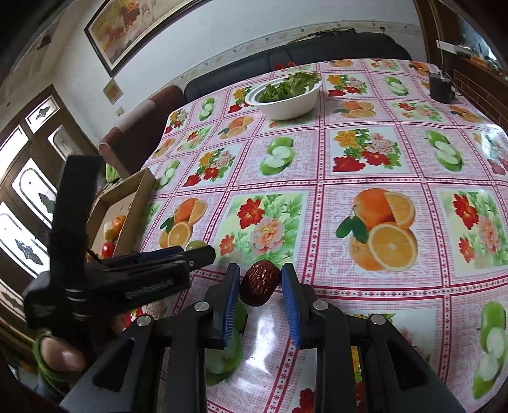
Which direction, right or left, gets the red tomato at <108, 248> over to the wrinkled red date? right
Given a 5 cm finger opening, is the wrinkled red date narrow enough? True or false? true
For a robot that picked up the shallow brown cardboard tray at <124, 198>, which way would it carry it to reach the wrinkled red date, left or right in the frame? right
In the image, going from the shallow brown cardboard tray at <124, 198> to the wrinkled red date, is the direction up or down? down
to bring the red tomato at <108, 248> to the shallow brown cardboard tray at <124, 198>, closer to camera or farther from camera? farther
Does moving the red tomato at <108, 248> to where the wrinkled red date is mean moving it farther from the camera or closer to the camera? closer
